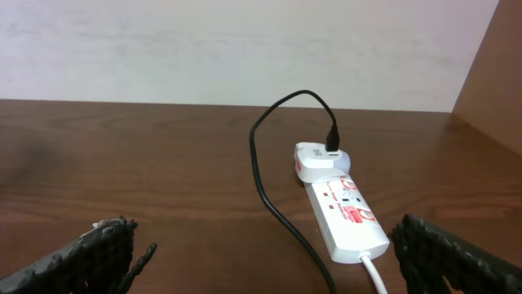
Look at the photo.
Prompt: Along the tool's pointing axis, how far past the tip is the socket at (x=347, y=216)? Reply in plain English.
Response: The along-axis distance from the fingertips to the socket at (x=347, y=216) works out to 170 millimetres.

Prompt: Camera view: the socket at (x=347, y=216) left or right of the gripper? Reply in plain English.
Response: To reach the socket at (x=347, y=216), the hand has to go right.

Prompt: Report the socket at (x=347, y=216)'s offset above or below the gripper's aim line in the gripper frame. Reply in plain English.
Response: In the gripper's frame, the vertical correction needed to align with the socket at (x=347, y=216) is 127 millimetres down.

